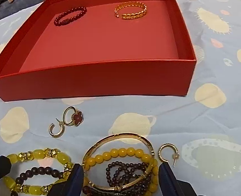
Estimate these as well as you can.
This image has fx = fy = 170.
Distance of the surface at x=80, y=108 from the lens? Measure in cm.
18.1 centimetres.

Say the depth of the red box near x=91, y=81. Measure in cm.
16.6 centimetres.

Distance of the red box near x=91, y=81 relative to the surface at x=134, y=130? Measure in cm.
6.2 centimetres.

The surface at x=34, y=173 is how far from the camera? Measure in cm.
14.5 centimetres.

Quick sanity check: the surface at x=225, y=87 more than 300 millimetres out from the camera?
Nope.

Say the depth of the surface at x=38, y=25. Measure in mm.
287 millimetres.

